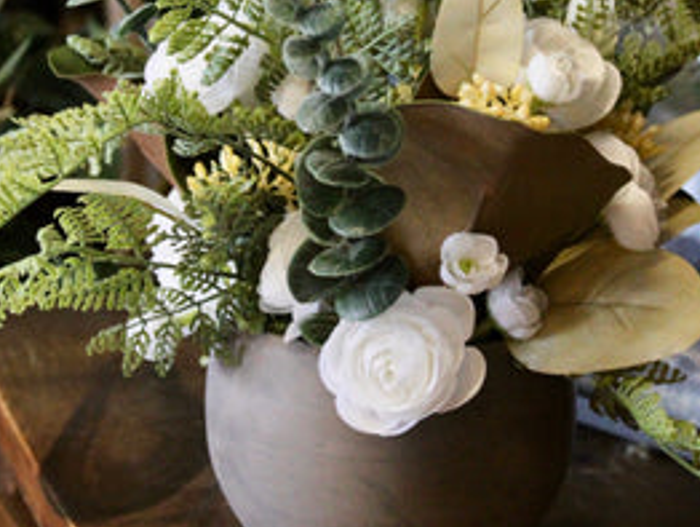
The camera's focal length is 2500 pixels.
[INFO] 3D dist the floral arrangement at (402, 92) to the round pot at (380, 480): 6.7 in
